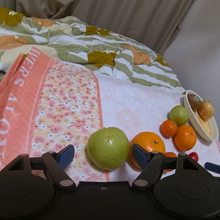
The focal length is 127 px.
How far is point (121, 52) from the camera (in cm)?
71.2
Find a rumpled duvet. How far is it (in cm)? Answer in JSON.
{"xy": [70, 39], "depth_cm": 62.6}
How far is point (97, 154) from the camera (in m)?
0.144
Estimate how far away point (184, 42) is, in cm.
92.8
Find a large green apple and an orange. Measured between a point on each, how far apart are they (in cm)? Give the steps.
Large green apple: pixel (108, 148), depth ~ 14.4 cm
Orange: pixel (148, 143), depth ~ 16.6 cm
Gap across the image ~ 5.6 cm
Depth gap = 16.6 - 14.4 = 2.2 cm
Distance = sqrt(gap across the image**2 + depth gap**2) = sqrt(5.6**2 + 2.2**2) = 6.0 cm
